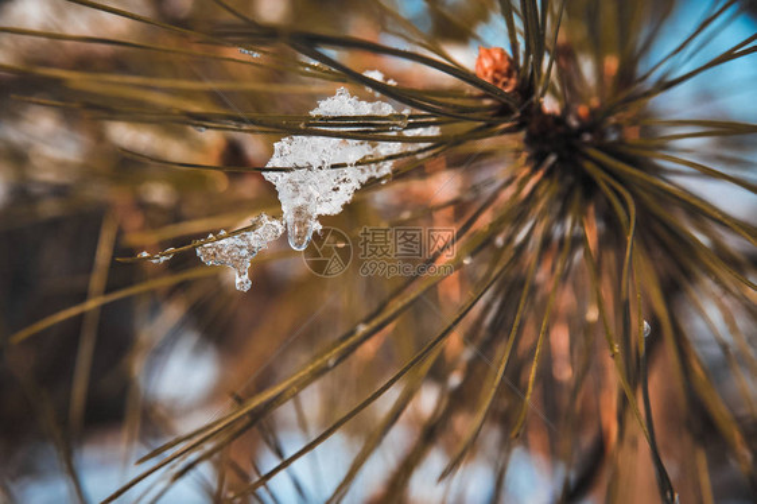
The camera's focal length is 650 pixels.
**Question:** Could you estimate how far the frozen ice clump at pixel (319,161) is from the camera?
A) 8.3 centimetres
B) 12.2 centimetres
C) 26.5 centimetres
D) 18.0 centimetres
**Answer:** B)

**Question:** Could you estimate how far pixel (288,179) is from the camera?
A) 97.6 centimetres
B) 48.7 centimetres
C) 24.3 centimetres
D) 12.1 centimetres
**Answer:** D)

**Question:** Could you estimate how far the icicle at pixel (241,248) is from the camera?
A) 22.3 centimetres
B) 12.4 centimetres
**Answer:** B)

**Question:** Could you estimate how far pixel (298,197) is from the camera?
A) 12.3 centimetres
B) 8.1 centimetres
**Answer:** A)

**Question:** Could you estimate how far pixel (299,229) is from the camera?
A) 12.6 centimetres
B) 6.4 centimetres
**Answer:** A)

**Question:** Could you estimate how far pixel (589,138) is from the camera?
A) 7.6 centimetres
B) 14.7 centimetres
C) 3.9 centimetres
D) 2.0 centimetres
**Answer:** B)

